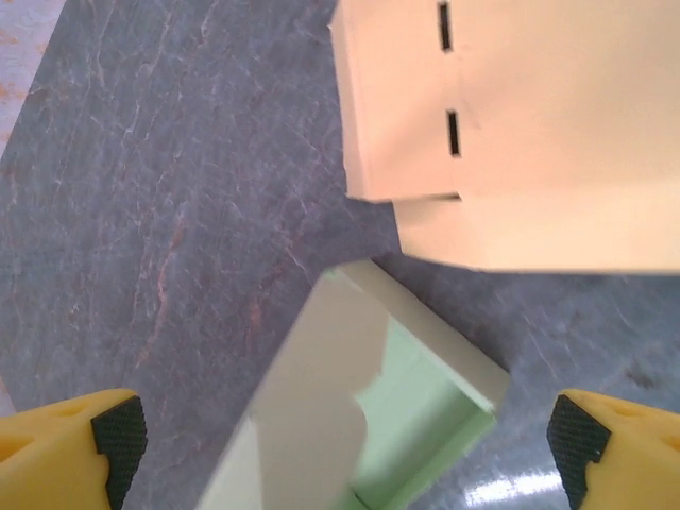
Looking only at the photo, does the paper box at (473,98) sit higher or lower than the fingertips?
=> higher
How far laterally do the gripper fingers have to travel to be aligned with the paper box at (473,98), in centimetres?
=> 5.5 to the right
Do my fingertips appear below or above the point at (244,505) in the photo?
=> above
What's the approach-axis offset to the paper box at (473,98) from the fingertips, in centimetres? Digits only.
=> 12.0
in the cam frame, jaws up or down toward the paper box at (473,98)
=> up
